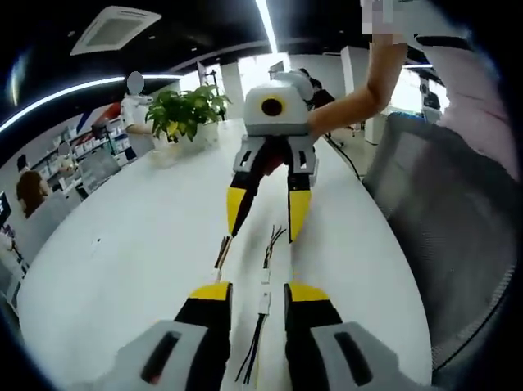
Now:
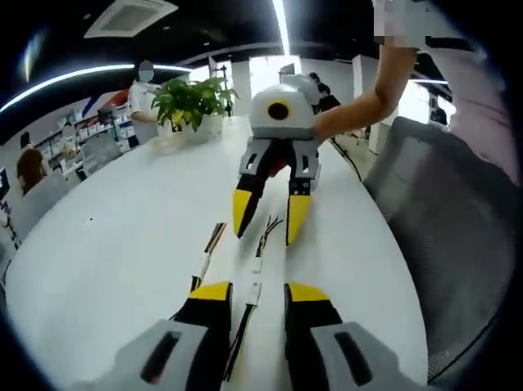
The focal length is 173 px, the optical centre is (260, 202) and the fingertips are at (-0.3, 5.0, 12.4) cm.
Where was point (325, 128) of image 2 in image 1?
[319, 124]
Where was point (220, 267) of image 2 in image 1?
[228, 277]
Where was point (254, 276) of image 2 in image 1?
[264, 286]
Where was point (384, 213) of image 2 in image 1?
[384, 210]
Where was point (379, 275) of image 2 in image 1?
[380, 273]
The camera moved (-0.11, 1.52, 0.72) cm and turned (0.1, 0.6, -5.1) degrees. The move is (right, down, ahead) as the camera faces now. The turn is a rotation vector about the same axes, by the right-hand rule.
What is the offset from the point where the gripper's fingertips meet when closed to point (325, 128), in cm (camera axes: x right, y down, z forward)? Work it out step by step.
In image 1: (319, 124)
Lens distortion: too large to triangulate
Depth by eye ≈ 26.8 cm
Right of the camera ≈ 11.3 cm
Down from the camera ≈ -13.0 cm
From the fingertips = (right, down, depth) - fingertips = (11.3, -13.0, 26.8) - (-0.3, 5.0, 12.4) = (11.6, -18.0, 14.4) cm
Would the fingertips close on that exact spot? no
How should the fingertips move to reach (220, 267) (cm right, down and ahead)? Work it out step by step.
In image 1: (228, 277)
Lens distortion: small
Without the rotation = (228, 277) rotated by (-0.1, -0.6, 5.1) degrees = (220, 274)
Disparity in y = 274 - 267 = 7 px, too small to triangulate
Depth by eye ≈ 17.9 cm
Right of the camera ≈ -4.4 cm
Down from the camera ≈ 7.2 cm
From the fingertips = (right, down, depth) - fingertips = (-4.4, 7.2, 17.9) - (-0.3, 5.0, 12.4) = (-4.1, 2.2, 5.5) cm
Would the fingertips close on that exact spot? no
